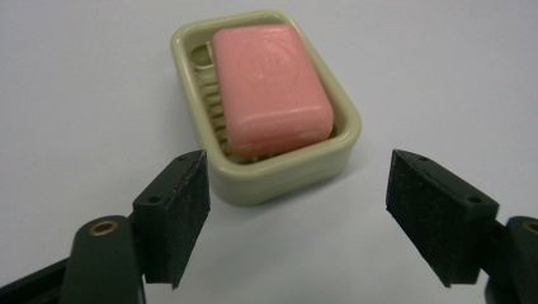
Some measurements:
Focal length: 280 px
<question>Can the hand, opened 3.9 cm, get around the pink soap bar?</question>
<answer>No</answer>
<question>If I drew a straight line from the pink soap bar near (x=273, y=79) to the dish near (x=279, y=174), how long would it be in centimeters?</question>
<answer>Approx. 4.8 cm</answer>
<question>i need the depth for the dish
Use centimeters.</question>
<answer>Approx. 13.5 cm</answer>
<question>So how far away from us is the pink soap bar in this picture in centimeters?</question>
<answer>Approx. 14.0 cm</answer>
